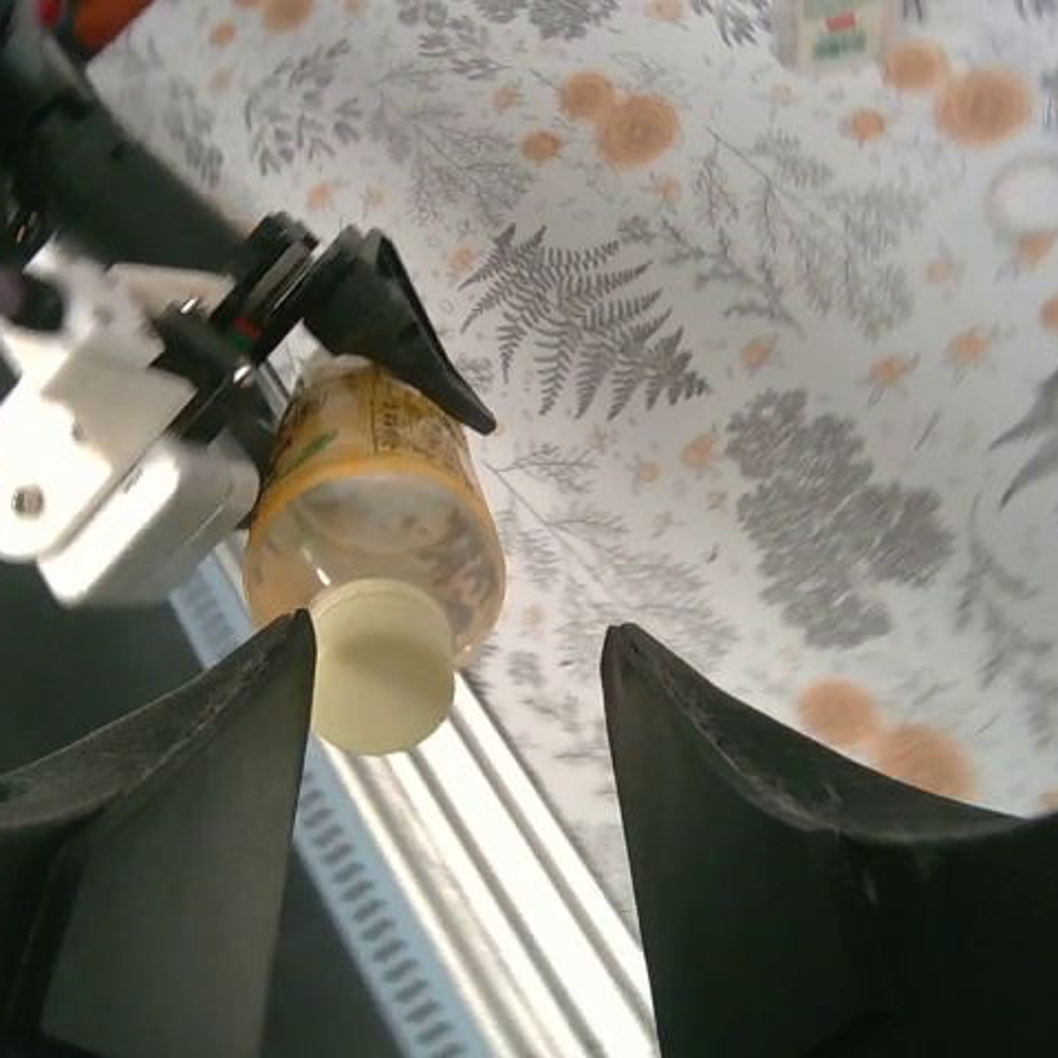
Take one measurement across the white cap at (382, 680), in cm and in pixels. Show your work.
True span: about 3.3 cm
Edges: (381, 578), (384, 752)
Span in pixels = sqrt((384 - 381)^2 + (752 - 578)^2) = 174 px
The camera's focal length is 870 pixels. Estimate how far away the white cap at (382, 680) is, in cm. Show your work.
Distance = focal length * true span / span in pixels = 870 * 3.3 / 174 = 16.5 cm
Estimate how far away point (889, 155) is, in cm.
43.9
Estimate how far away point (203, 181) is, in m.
0.60
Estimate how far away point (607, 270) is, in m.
0.48
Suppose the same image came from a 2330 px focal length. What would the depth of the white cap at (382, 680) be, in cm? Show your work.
Distance = focal length * true span / span in pixels = 2330 * 3.3 / 174 = 44.2 cm
